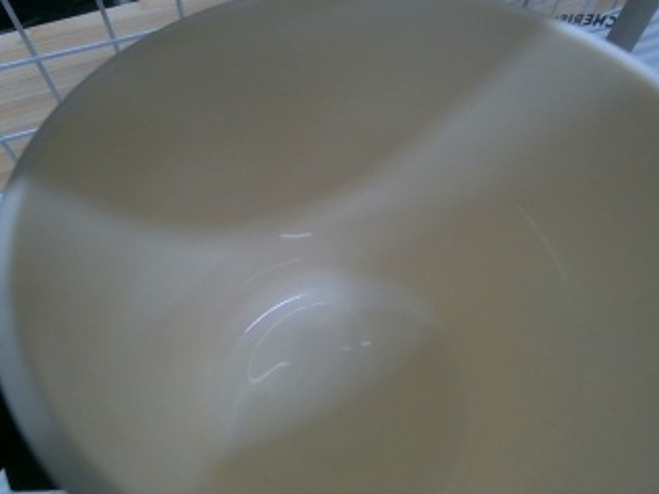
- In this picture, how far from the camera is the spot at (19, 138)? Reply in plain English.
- Looks like 0.20 m.
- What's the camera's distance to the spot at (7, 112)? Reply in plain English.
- It's 0.21 m away.
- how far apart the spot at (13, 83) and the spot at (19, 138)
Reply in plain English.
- ~0.05 m
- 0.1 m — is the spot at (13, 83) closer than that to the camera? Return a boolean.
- False
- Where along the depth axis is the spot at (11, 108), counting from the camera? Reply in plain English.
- Maybe 0.21 m.
